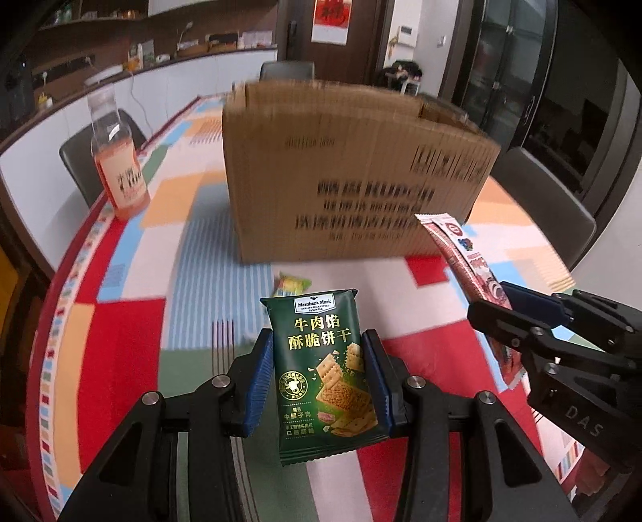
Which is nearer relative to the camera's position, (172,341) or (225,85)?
(172,341)

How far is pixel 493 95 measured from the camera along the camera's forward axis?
0.986 m

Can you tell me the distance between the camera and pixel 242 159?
14.6 centimetres

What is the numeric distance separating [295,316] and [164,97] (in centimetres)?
209.0

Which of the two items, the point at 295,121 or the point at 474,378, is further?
the point at 474,378

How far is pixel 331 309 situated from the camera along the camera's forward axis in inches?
4.77

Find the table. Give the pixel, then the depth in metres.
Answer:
(381, 294), 0.229 metres

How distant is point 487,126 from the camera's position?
1160 millimetres

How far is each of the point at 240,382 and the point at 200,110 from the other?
2.895 ft

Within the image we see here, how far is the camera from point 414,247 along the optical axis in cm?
24.7

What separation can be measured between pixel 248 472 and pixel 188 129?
68.6cm

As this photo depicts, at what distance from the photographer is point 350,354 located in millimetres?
111

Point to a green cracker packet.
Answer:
[325,374]

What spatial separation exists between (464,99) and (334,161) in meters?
1.982

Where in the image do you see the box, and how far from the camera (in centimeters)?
(354, 180), 17.3 centimeters

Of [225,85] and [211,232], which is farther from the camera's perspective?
[225,85]

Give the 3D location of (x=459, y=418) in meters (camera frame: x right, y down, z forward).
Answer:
(0.046, 0.048, 0.061)

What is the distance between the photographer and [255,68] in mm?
1292

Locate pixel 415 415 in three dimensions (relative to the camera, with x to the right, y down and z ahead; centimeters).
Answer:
(3.0, 4.4, 6.3)

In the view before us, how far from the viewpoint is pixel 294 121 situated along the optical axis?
0.131m
